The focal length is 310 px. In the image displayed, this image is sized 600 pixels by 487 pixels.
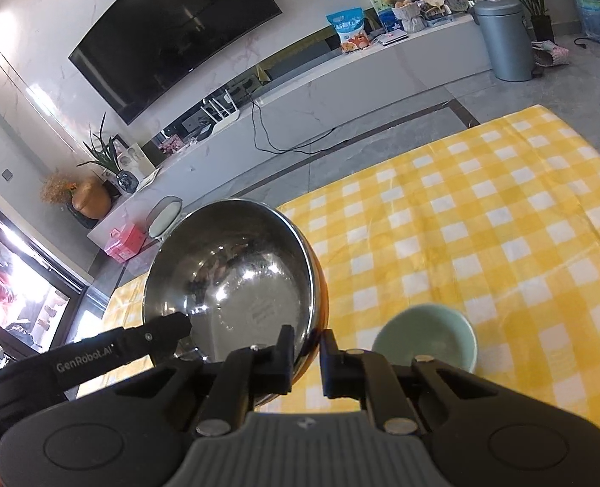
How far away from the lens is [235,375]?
0.255 ft

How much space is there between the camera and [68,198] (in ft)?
6.682

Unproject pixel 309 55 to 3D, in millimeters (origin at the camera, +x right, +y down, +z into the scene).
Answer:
(48, -1032, 1531)

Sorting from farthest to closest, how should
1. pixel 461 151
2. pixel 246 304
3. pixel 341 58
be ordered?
pixel 341 58 > pixel 461 151 > pixel 246 304

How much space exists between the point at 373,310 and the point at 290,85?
1.465 metres

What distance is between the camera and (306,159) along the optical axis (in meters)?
1.520

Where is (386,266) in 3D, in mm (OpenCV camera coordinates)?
(105, 27, 377)

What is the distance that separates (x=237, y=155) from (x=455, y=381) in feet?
5.796

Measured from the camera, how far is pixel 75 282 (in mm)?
2265

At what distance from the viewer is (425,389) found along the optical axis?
7.3 cm

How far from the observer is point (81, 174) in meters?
2.060

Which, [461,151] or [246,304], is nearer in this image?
[246,304]

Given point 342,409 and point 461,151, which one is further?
point 461,151

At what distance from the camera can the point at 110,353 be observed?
0.417ft

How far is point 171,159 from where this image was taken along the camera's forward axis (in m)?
1.883

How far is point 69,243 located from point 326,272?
8.839ft

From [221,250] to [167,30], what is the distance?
5.683 feet

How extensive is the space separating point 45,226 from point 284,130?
2.110m

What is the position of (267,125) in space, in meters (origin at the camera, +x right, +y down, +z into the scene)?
(-0.171, -0.617, 1.587)

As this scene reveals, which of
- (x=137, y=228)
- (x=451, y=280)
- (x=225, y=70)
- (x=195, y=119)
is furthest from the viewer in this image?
(x=137, y=228)

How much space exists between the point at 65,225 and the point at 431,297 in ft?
9.335

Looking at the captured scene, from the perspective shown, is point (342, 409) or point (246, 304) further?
point (342, 409)

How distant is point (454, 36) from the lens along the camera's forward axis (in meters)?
1.147
